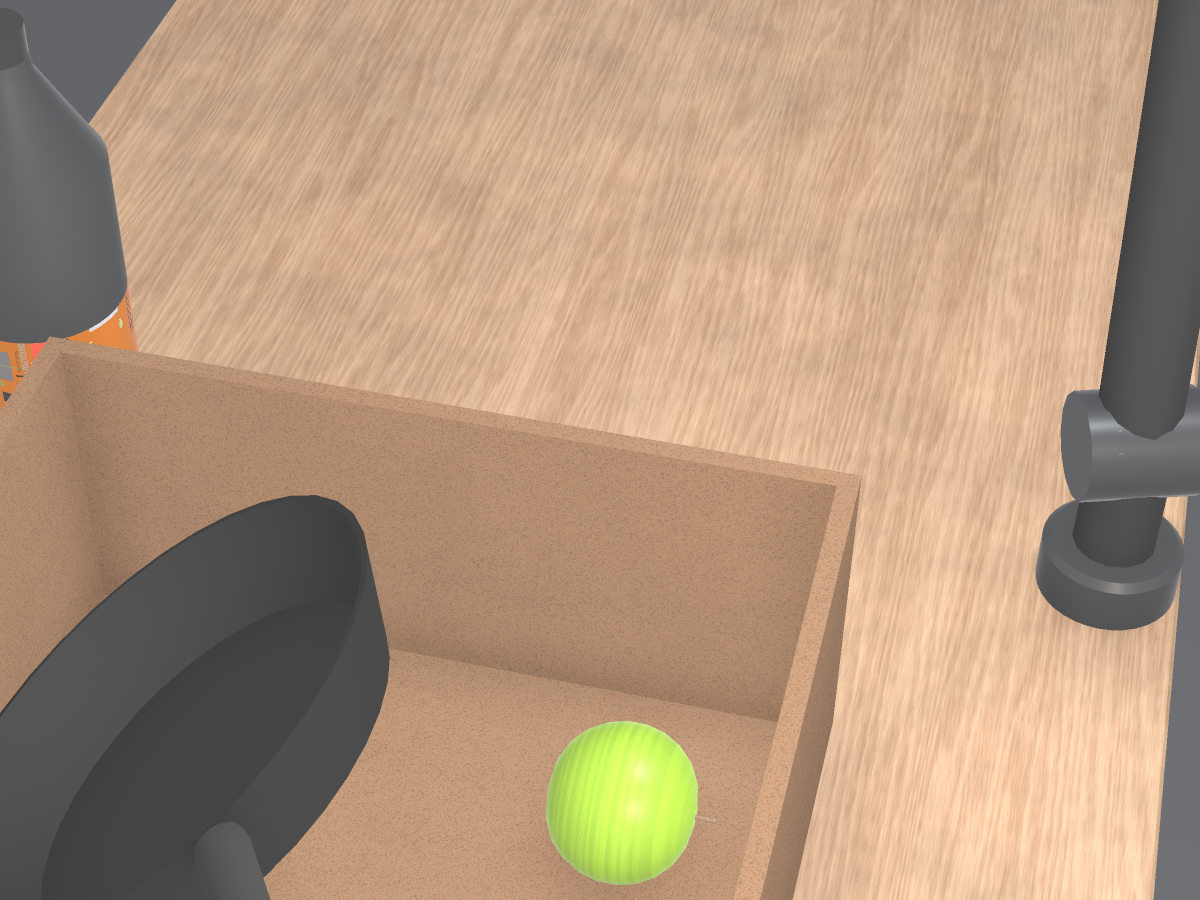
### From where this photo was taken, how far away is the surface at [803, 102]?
about 1.616 meters

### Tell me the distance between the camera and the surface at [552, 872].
about 1.125 meters

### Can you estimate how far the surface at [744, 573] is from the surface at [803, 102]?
about 0.571 meters

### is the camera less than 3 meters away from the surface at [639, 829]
yes

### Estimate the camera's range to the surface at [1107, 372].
about 1.175 meters

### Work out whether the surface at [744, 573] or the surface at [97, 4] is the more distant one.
the surface at [97, 4]

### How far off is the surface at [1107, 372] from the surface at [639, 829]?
about 0.331 meters

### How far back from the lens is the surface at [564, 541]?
about 1.148 meters

